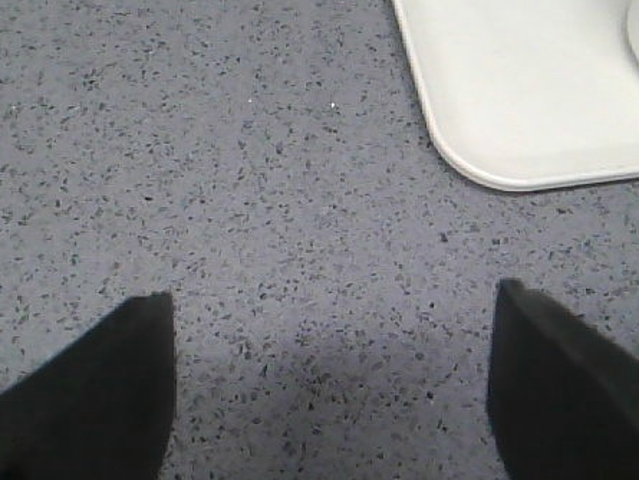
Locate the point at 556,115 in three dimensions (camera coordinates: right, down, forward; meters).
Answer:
(0.101, -0.053, 0.298)

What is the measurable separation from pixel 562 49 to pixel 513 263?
0.363 ft

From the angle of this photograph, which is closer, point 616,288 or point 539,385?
point 539,385

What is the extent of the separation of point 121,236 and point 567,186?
0.573 ft

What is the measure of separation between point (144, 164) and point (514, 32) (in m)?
0.17

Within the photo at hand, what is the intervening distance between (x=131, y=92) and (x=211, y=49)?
0.131 ft

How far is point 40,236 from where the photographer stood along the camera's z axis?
0.870 feet

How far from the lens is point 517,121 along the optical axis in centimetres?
29.6

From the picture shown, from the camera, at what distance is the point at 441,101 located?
0.30 meters

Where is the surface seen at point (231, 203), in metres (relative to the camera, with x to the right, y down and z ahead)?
(-0.034, -0.014, 0.275)

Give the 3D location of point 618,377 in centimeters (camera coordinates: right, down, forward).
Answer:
(3.5, 1.6, 8.4)

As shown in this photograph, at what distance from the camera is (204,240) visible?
0.27 metres

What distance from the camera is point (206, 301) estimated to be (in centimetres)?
25.8

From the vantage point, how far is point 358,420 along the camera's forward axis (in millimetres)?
244

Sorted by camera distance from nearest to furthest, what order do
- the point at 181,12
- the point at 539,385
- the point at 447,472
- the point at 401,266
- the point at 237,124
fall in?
the point at 539,385 < the point at 447,472 < the point at 401,266 < the point at 237,124 < the point at 181,12

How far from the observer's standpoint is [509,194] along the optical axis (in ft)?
0.93

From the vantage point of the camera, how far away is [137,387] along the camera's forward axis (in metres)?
0.10

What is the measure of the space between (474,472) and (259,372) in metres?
0.08

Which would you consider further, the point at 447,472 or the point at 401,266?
the point at 401,266

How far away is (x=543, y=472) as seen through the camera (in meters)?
0.10

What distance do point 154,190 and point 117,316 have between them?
178mm

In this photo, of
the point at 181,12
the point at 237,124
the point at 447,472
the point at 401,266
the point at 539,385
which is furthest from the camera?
the point at 181,12

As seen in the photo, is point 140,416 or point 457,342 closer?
point 140,416
